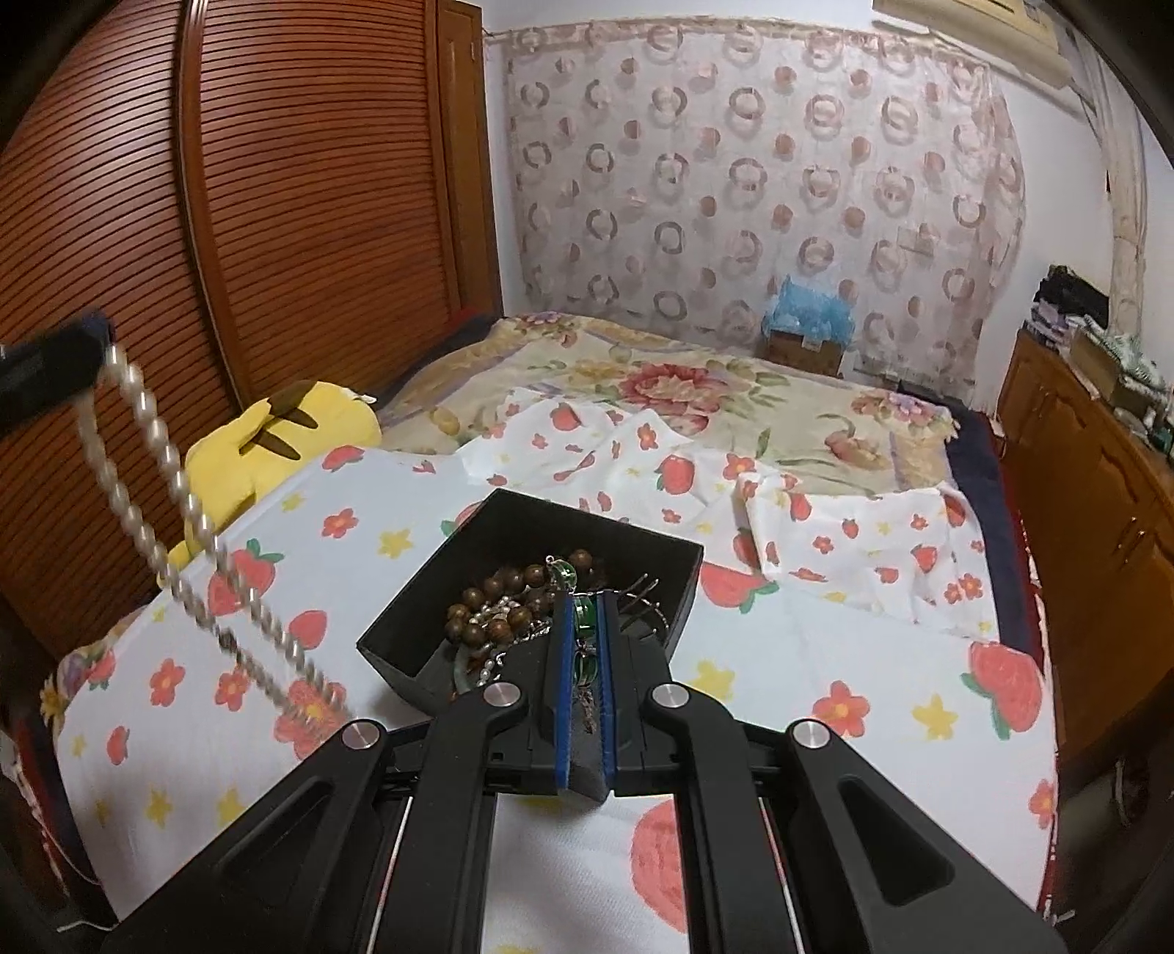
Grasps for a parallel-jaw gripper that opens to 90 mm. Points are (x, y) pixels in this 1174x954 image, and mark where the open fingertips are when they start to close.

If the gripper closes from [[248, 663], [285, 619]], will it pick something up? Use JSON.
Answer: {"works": false, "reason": "finger_hits_object"}

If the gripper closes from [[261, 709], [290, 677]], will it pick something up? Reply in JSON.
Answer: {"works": true}

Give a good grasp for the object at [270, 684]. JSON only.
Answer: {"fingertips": [[240, 702], [282, 653]]}

